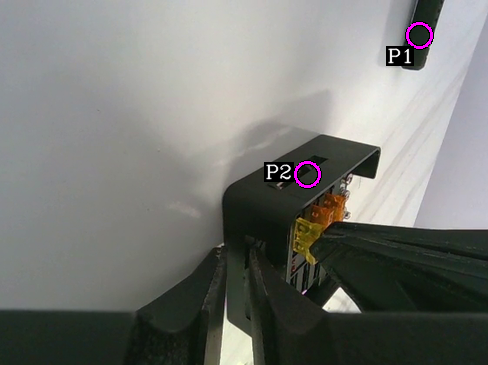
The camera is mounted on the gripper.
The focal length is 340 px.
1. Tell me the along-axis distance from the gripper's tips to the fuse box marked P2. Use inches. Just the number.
1
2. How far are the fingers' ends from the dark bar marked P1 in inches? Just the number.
8
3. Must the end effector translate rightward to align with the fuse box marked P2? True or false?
true
